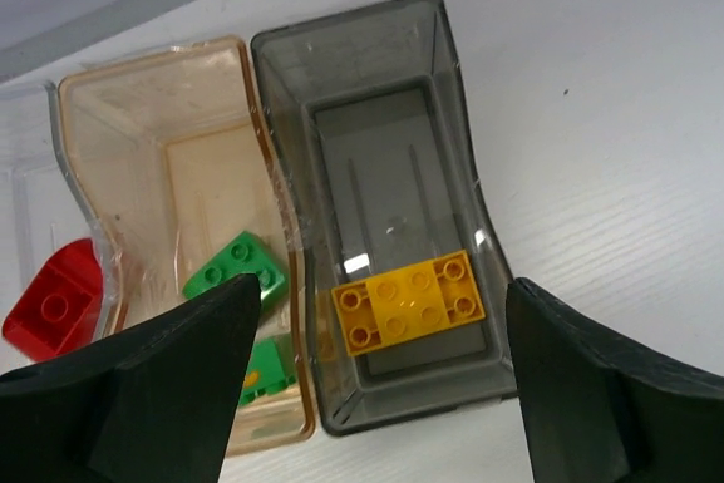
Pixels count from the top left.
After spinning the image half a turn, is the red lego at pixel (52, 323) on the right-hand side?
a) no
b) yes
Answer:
b
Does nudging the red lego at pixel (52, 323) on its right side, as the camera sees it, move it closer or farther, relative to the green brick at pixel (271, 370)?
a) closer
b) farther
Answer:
b
